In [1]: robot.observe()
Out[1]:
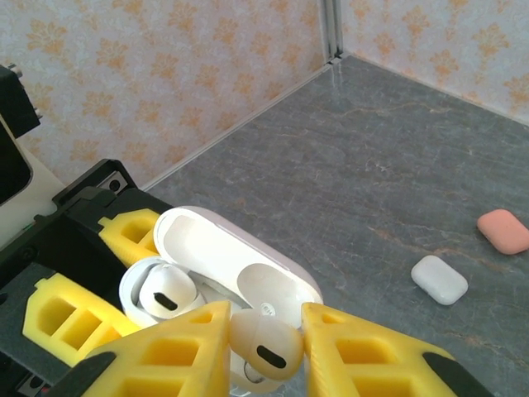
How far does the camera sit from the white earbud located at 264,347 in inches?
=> 3.3
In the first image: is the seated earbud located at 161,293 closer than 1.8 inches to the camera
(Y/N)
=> N
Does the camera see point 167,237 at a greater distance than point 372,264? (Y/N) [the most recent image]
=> N
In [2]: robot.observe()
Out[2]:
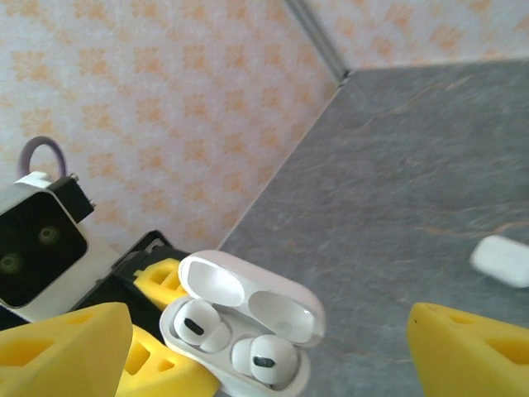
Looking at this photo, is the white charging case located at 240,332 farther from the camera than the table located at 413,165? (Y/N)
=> N
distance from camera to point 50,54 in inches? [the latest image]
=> 21.4
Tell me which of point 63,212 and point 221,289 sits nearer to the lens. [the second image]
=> point 221,289
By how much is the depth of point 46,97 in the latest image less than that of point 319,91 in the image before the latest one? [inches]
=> 6.1
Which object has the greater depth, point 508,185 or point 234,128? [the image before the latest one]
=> point 234,128
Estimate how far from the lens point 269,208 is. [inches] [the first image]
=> 21.5
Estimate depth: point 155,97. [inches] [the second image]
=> 25.4
